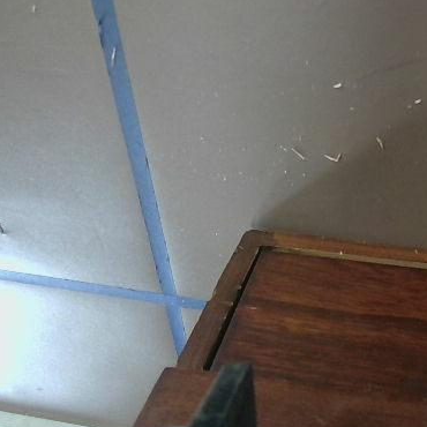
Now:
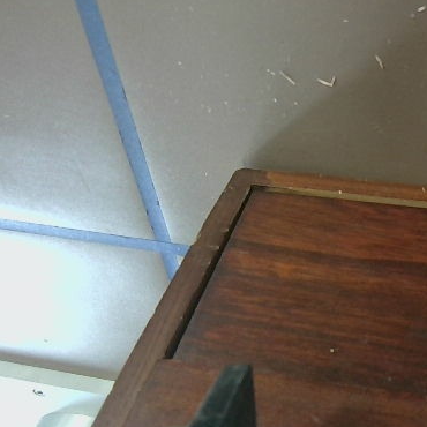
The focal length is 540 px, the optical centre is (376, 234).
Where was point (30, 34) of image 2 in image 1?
[65, 109]
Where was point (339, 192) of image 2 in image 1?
[340, 253]
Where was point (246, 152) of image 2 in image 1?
[255, 216]
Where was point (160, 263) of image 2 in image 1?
[165, 315]
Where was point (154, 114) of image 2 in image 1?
[172, 181]
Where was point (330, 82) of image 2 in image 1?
[336, 158]
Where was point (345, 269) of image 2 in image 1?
[348, 324]
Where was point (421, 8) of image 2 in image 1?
[418, 101]
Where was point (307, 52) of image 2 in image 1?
[317, 133]
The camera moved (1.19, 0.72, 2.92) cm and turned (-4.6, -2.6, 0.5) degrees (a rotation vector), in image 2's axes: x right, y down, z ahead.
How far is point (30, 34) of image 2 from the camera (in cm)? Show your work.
In image 1: (65, 109)
Lens distortion: small
Without the rotation = (65, 109) rotated by (4.6, 2.6, -0.5) degrees = (89, 69)
Shift in x = 89 - 30 = 59 px
Pixels from centre = 89 - 376 = -287 px
Depth = (focal length * move right - pixels from centre * move ahead) / shift = (540 * 1.19 - (-287) * 2.92) / 59 = (642.6 - (-838.04)) / 59 = 1480.64 / 59 = 25.1 cm
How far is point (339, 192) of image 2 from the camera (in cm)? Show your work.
In image 1: (340, 253)
Lens distortion: small
Without the rotation = (340, 253) rotated by (4.6, 2.6, -0.5) degrees = (365, 210)
Shift in x = 365 - 339 = 26 px
Pixels from centre = 365 - 376 = -11 px
Depth = (focal length * move right - pixels from centre * move ahead) / shift = (540 * 1.19 - (-11) * 2.92) / 26 = (642.6 - (-32.12)) / 26 = 674.72 / 26 = 26.0 cm
